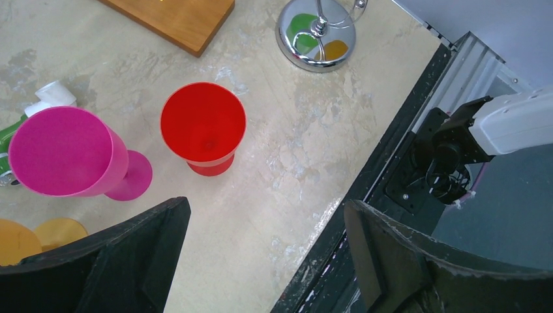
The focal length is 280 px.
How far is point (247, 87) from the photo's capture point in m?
0.469

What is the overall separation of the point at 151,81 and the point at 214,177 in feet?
0.601

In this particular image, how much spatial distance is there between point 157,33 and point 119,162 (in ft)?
0.898

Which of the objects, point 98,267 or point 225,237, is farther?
point 225,237

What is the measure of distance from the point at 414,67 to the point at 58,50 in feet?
2.007

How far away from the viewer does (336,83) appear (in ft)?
1.648

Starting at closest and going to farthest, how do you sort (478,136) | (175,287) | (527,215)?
1. (478,136)
2. (175,287)
3. (527,215)

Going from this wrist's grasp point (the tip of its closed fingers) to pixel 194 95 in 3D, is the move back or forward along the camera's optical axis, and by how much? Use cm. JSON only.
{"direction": "forward", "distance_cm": 14.8}

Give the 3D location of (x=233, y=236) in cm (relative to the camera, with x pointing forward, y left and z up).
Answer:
(42.2, 7.2, -11.7)

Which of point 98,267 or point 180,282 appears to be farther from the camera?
point 180,282

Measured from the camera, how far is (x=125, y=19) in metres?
0.450

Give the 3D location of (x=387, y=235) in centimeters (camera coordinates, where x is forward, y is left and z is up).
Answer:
(9.3, -3.6, -2.5)

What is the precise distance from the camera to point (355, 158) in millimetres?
483

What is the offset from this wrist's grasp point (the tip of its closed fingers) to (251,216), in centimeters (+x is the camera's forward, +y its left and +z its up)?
(28.3, 3.7, -6.5)

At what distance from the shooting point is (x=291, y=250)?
0.434 metres

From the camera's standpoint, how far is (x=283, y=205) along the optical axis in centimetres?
44.5

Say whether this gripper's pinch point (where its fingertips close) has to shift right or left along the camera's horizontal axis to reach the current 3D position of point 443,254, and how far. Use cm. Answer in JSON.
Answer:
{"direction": "right", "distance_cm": 5.2}

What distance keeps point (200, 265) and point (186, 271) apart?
2.1cm

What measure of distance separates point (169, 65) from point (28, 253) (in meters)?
0.310

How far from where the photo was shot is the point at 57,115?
0.260 m

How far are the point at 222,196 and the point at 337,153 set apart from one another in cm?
20.3

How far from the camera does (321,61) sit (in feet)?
1.587

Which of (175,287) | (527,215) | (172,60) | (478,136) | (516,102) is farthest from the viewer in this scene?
(527,215)

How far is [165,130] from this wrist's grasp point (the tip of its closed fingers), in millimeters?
175

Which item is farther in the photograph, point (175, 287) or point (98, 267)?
point (175, 287)

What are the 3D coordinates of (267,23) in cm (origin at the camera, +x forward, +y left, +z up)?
(49.8, 2.5, 24.1)

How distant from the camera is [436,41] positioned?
0.566m
